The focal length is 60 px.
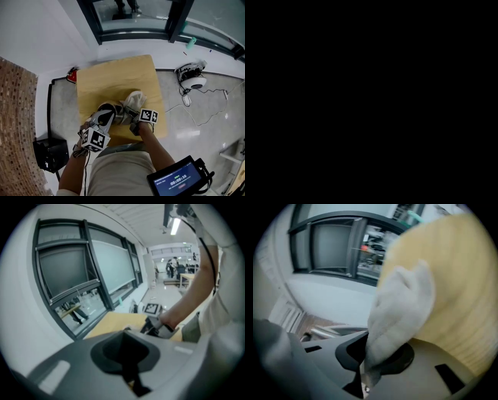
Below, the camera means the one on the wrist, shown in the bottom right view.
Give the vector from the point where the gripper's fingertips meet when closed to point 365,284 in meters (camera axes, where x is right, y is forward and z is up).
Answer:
(-0.148, 0.761, 0.321)

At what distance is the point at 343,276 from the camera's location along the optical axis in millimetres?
778

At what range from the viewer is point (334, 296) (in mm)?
733

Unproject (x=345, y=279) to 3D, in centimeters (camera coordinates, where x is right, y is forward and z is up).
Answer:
(-46.8, 79.3, 34.0)

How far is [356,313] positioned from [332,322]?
85.3 centimetres

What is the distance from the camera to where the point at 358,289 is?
2.392ft

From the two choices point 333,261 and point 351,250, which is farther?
point 333,261

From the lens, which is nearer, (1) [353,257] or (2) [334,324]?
(1) [353,257]

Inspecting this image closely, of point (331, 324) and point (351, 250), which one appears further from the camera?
point (331, 324)

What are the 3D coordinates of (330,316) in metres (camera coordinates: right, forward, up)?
(-1.035, 1.096, -0.330)

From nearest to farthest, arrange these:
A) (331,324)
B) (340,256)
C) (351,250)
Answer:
(351,250) → (340,256) → (331,324)

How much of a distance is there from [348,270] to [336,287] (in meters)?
0.31

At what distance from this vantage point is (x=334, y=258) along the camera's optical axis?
70.9 cm

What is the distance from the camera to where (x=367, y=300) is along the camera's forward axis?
0.82 meters

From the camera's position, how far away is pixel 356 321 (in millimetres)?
1233

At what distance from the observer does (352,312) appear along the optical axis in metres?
1.01

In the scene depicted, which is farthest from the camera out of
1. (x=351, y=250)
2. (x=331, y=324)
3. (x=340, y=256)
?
(x=331, y=324)

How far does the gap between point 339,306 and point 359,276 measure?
2.030ft

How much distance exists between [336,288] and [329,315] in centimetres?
81.5

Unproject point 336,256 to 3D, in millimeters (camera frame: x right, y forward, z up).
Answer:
(-655, 703, 752)

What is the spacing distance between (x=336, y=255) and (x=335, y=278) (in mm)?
420

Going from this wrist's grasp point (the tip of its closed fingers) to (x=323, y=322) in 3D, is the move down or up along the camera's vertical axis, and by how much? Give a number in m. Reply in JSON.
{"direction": "down", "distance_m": 0.470}

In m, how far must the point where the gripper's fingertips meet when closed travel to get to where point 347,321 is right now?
1.39

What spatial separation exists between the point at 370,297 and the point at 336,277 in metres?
0.62

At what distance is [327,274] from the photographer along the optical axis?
0.70 meters

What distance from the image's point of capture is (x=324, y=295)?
0.71 m
